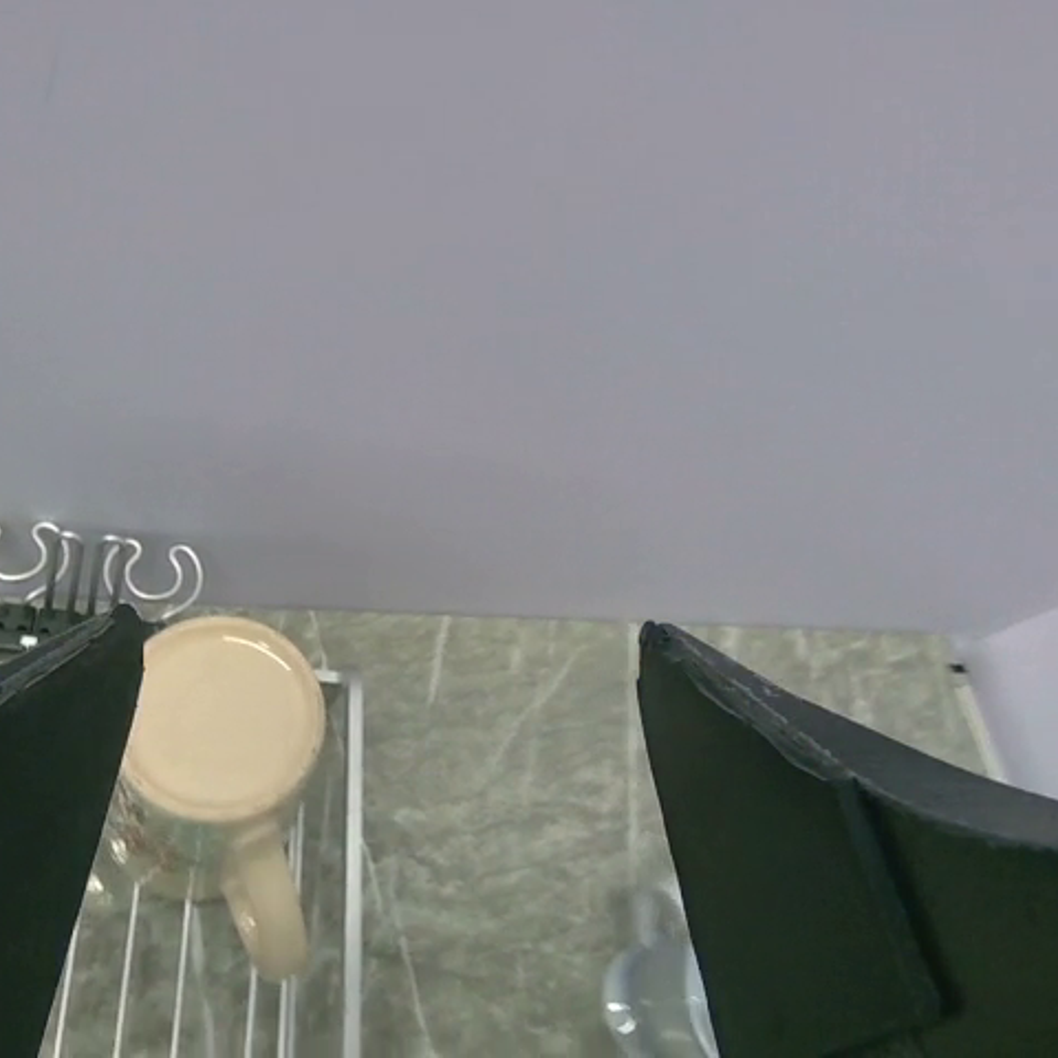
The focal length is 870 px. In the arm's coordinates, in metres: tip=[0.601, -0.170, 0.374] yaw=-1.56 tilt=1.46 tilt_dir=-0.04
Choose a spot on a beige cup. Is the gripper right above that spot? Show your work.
Beige cup: pixel (232, 717)
Spot straight below the gripper: (180, 874)
Error right in the image ≈ 0.002 m
Error up in the image ≈ 0.042 m
Image right, in the arm's axes = (cos(yaw), sin(yaw)) = (cos(-1.56), sin(-1.56)) = (0.011, -1.000)
Image up, in the arm's axes = (-sin(yaw), cos(yaw)) = (1.000, 0.011)
Move = error right * image right + error up * image up = 0.002 * (0.011, -1.000) + 0.042 * (1.000, 0.011) = (0.042, -0.002) m
New position = tip + move = (0.601, -0.170) + (0.042, -0.002) = (0.643, -0.172) m
Length of the move = sqrt(0.042^2 + (-0.002)^2) = 0.042 m
Lined up (within 0.02 m)? 0.042 >= 0.02, so no
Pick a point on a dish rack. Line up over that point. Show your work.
Dish rack: pixel (157, 975)
Spot straight below the gripper: (180, 874)
Error right in the image ≈ 0.014 m, after correcting for the viewing angle (in raw pixels, the point is left of the landing spot)
Error up in the image ≈ -0.022 m
Image right, in the arm's axes = (cos(yaw), sin(yaw)) = (cos(-1.56), sin(-1.56)) = (0.011, -1.000)
Image up, in the arm's axes = (-sin(yaw), cos(yaw)) = (1.000, 0.011)
Move = error right * image right + error up * image up = 0.014 * (0.011, -1.000) + (-0.022) * (1.000, 0.011) = (-0.022, -0.014) m
New position = tip + move = (0.601, -0.170) + (-0.022, -0.014) = (0.579, -0.184) m
Length of the move = sqrt((-0.022)^2 + (-0.014)^2) = 0.026 m
Lined up before the move (within 0.02 m)? 0.026 >= 0.02, so no
